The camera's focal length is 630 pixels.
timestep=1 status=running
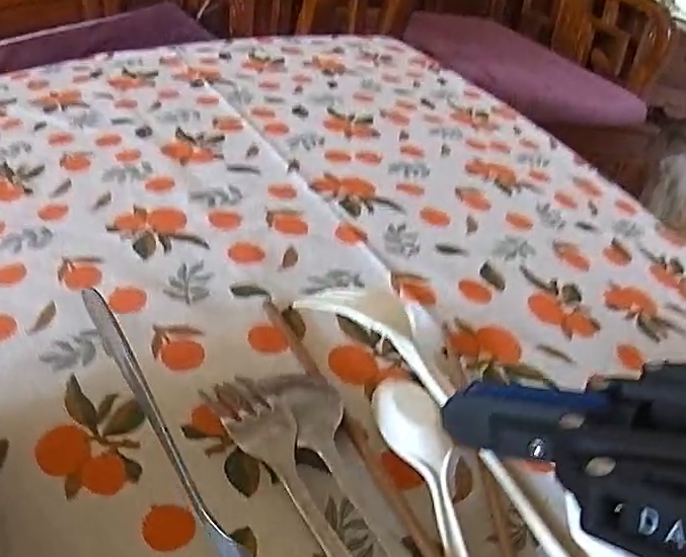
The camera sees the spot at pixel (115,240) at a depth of 35cm.
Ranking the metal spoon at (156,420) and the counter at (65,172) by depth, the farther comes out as the counter.
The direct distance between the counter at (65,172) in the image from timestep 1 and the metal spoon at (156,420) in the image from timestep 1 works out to 24cm.
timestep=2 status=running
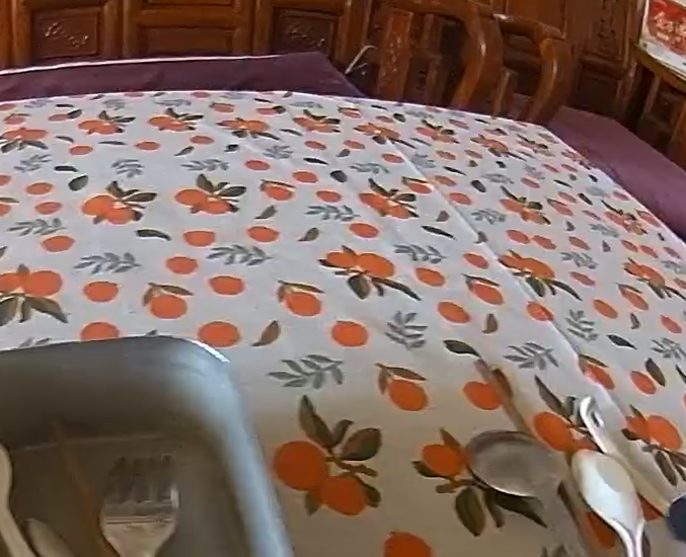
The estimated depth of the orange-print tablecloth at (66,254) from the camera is 36cm.
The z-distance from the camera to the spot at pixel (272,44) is 126cm.
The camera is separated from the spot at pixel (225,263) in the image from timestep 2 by 37cm.
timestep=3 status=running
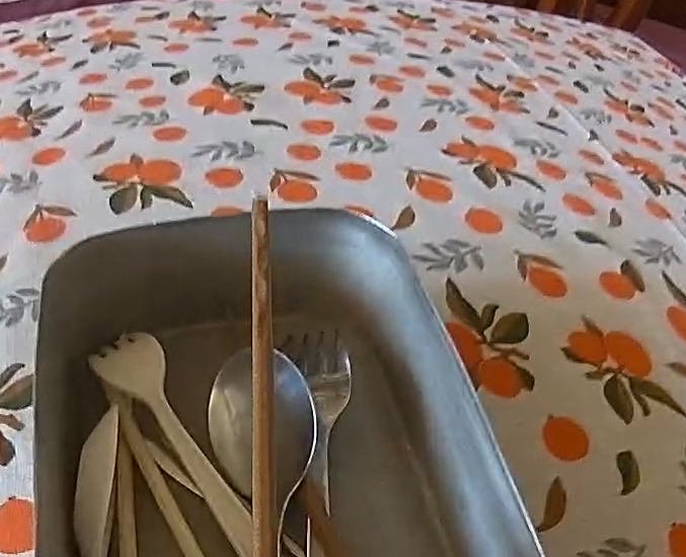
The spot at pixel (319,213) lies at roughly 22cm from the camera.
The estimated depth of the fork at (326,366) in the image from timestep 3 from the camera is 22cm.
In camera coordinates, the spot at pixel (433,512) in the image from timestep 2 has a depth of 25cm.
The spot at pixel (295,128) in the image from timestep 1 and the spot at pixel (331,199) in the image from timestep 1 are 11cm apart.
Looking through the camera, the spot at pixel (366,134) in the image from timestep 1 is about 52cm away.
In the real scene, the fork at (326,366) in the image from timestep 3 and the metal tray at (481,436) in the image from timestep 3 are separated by 8cm, point to point.
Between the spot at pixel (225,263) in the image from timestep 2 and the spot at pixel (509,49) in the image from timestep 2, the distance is 83cm.
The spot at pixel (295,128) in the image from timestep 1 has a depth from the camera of 51cm.
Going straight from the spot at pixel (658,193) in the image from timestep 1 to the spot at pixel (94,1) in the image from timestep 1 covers 148cm.
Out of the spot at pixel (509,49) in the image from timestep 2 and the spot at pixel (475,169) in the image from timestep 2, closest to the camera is the spot at pixel (475,169) in the image from timestep 2.
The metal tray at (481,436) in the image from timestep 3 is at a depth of 16cm.
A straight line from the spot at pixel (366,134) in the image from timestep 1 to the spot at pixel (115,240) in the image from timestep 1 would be 24cm long.
